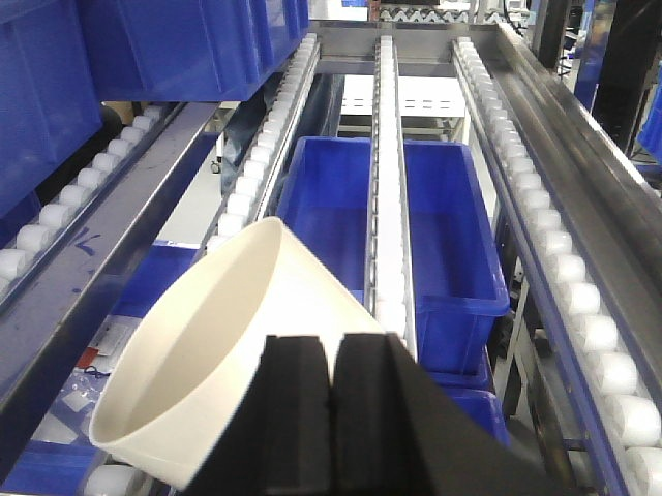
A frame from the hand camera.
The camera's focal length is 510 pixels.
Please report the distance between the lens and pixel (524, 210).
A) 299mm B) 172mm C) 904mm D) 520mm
D
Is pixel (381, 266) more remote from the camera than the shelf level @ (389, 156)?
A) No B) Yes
A
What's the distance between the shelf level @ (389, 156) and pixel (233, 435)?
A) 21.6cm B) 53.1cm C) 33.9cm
B
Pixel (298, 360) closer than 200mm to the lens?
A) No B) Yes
B
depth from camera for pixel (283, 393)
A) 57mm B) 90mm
B
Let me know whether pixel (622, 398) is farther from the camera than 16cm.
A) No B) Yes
B
